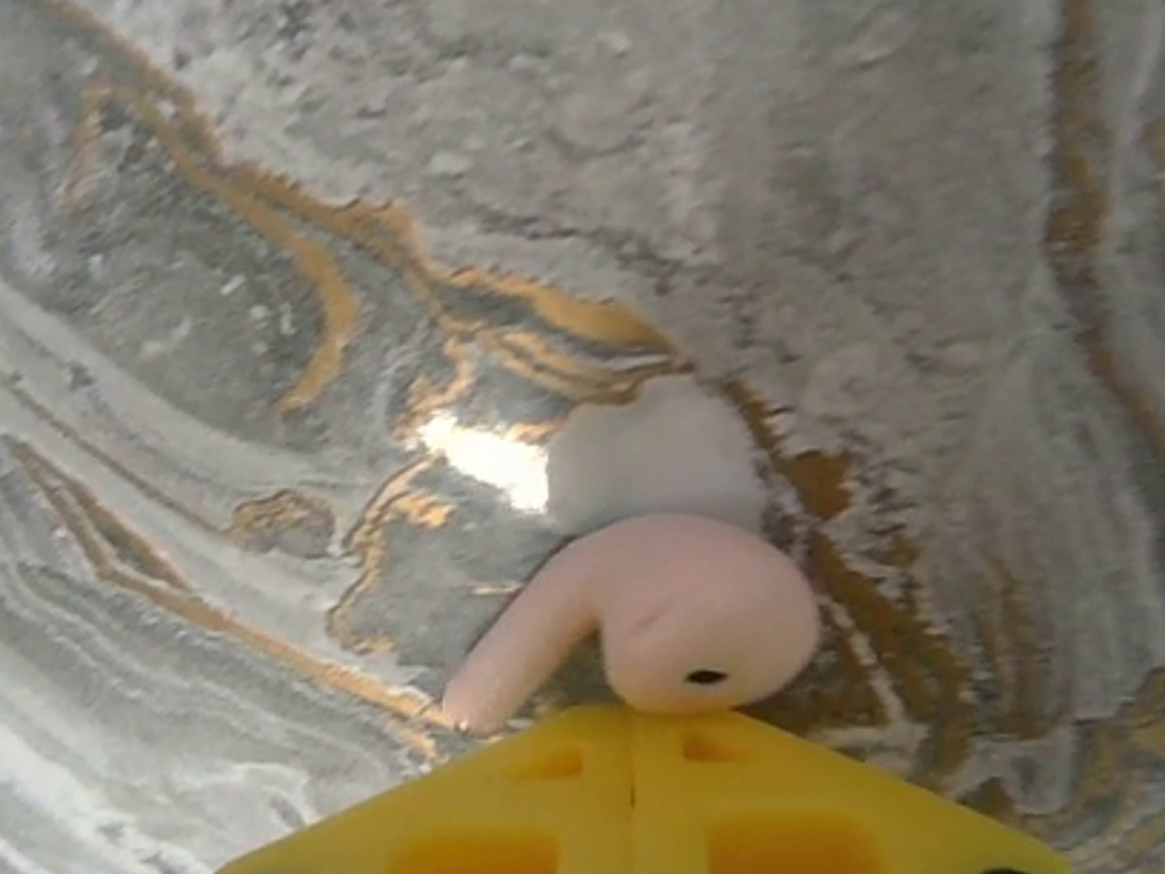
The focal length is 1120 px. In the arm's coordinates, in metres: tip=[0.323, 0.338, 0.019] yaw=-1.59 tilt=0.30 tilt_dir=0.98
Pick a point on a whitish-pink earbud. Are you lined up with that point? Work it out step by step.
Whitish-pink earbud: pixel (700, 606)
Going straight down, the gripper lands at: (636, 737)
Error right in the image ≈ 0.007 m
Error up in the image ≈ 0.017 m
Image right, in the arm's axes = (cos(yaw), sin(yaw)) = (cos(-1.59), sin(-1.59)) = (-0.019, -1.000)
Image up, in the arm's axes = (-sin(yaw), cos(yaw)) = (1.000, -0.019)
Move = error right * image right + error up * image up = 0.007 * (-0.019, -1.000) + 0.017 * (1.000, -0.019) = (0.017, -0.007) m
Goal = tip + move = (0.323, 0.338) + (0.017, -0.007) = (0.340, 0.331) m
Length of the move = sqrt(0.017^2 + (-0.007)^2) = 0.018 m
Lined up (within 0.02 m)? 0.018 < 0.02, so yes
